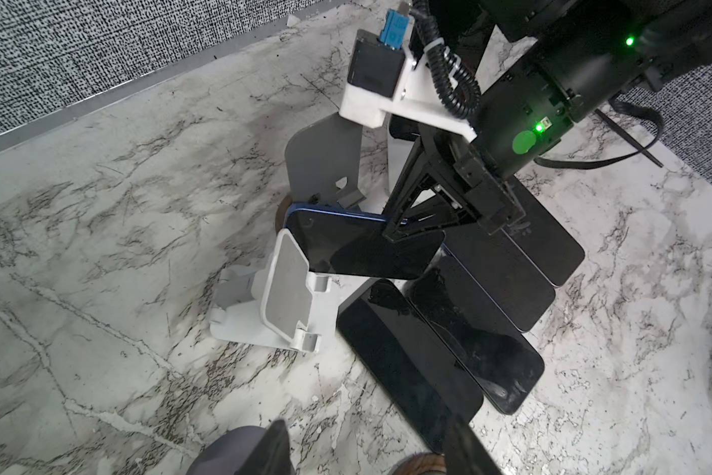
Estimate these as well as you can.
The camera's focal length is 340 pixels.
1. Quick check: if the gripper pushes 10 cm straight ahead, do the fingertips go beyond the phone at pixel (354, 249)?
No
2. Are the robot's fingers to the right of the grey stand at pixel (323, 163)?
Yes
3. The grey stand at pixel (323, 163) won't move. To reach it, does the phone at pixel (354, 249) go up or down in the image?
up
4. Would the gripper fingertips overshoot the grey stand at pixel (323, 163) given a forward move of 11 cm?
No
